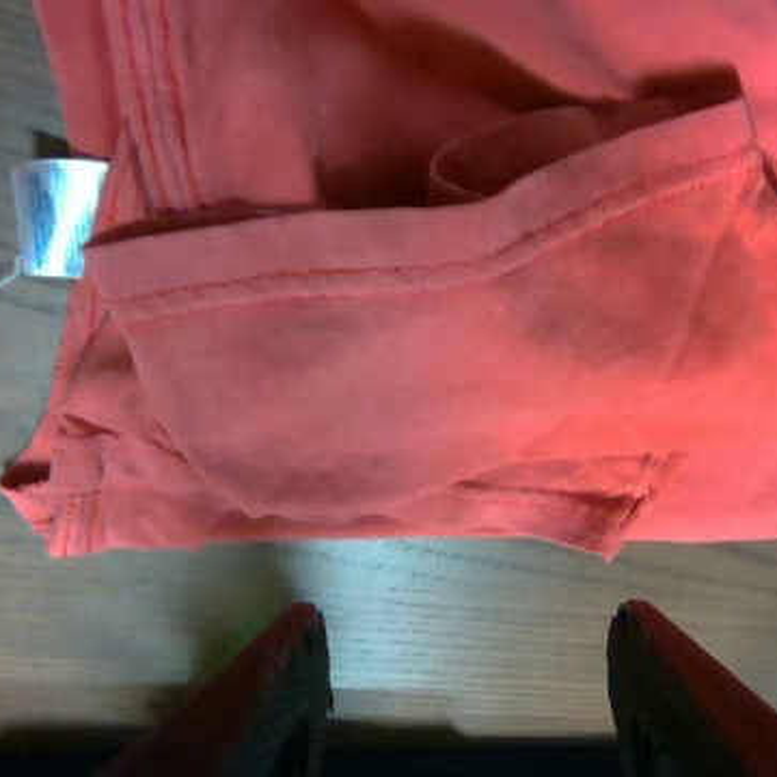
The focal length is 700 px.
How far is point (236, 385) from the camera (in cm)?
18.4
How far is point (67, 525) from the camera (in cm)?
21.6
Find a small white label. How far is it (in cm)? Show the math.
Location: (59, 184)
Edges: (59, 160), (59, 277)
Apparent span = 277 - 160 = 117 px
Actual span ~ 3.1 cm
Depth = focal length * actual span / apparent span = 700 * 3.1 / 117 = 18.5 cm
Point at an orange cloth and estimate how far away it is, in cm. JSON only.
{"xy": [596, 273], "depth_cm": 18.5}
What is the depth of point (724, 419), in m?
0.219
